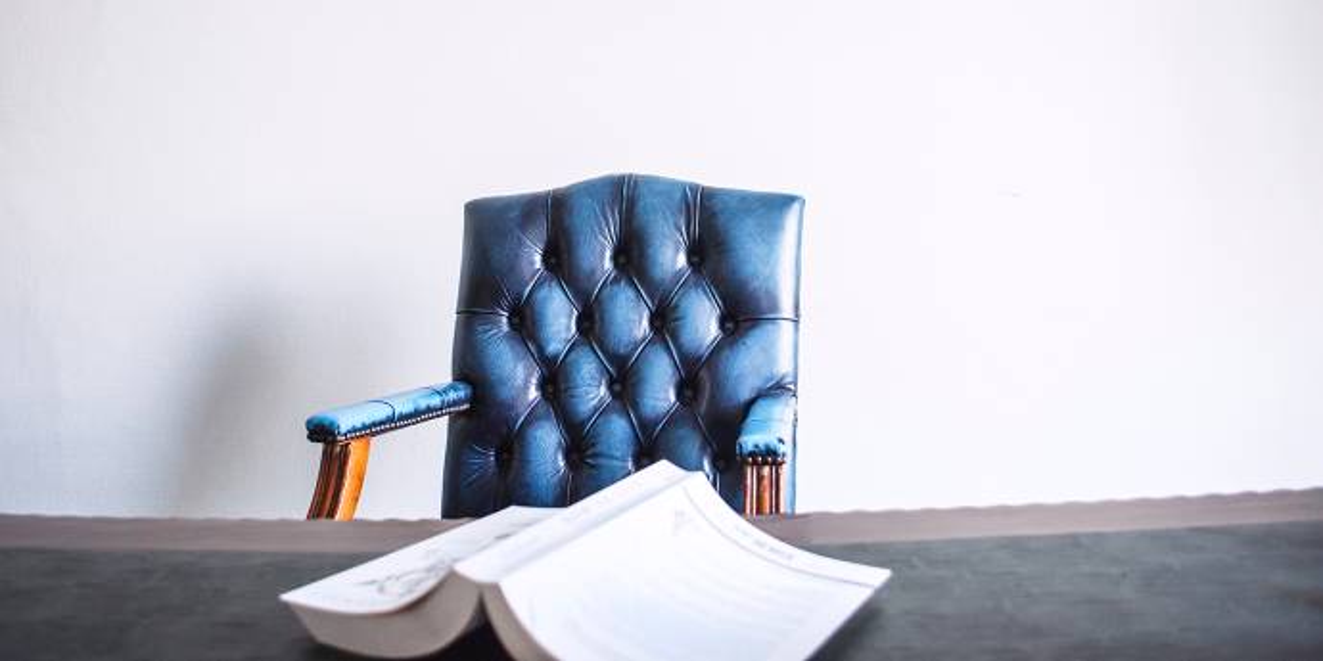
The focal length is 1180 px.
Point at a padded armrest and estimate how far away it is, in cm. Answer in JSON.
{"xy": [390, 412], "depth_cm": 148.7}
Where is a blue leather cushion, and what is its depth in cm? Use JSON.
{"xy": [616, 336], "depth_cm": 168.1}
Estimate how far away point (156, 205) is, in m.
2.122
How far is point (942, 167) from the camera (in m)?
2.159
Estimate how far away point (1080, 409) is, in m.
2.214
